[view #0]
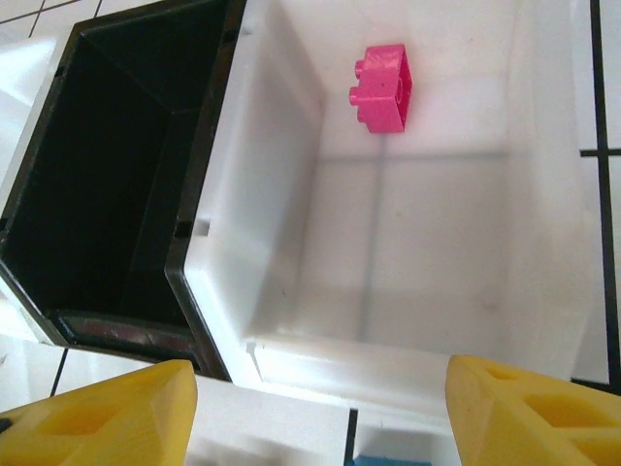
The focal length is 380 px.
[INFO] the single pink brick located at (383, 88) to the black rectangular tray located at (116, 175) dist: 16.7 centimeters.
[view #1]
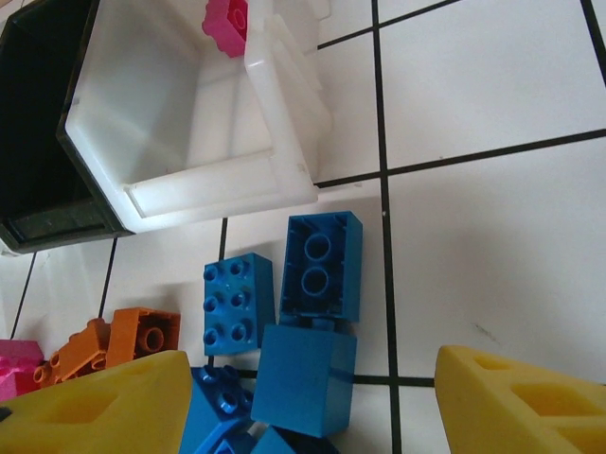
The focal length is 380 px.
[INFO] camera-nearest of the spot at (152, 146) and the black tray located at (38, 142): The spot at (152, 146).
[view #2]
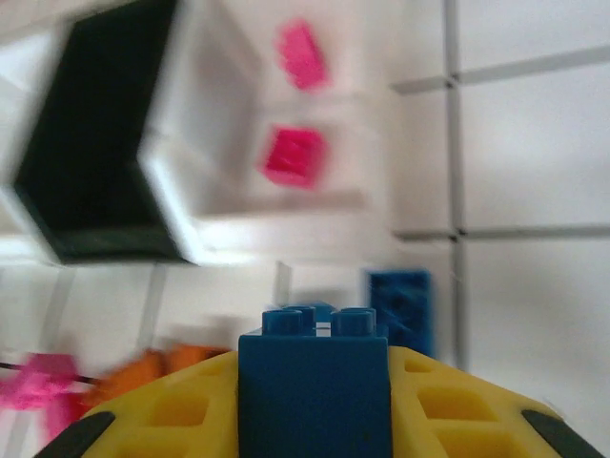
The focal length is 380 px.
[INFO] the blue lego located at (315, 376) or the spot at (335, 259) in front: The blue lego located at (315, 376).
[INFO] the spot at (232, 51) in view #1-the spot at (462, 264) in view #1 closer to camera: The spot at (462, 264) in view #1.
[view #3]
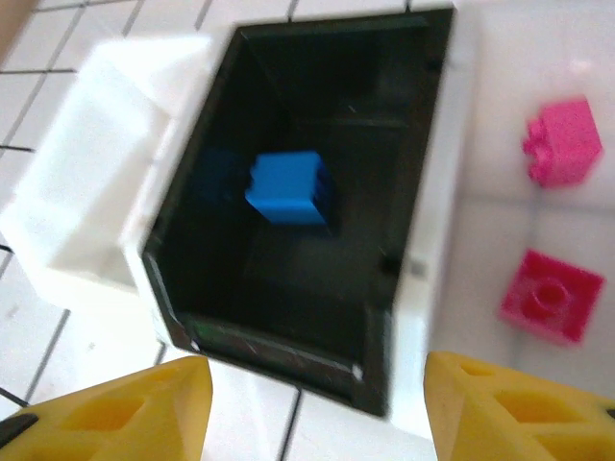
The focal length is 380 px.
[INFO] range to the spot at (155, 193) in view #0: 25.9 centimeters.
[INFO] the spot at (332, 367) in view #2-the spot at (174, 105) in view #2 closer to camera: The spot at (332, 367) in view #2.
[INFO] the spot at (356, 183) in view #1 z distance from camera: 19.8 centimeters.
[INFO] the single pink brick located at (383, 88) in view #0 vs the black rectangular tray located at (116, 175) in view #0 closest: The single pink brick.
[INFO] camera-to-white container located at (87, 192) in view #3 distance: 26.8 centimeters.
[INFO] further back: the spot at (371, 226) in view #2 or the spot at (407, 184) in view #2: The spot at (407, 184) in view #2.
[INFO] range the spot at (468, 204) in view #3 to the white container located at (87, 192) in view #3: 25.3 centimeters.
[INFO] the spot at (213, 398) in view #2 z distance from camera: 6.7 centimeters.
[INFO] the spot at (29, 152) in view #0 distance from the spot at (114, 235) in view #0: 6.3 centimeters.
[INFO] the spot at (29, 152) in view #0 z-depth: 19.7 centimeters.
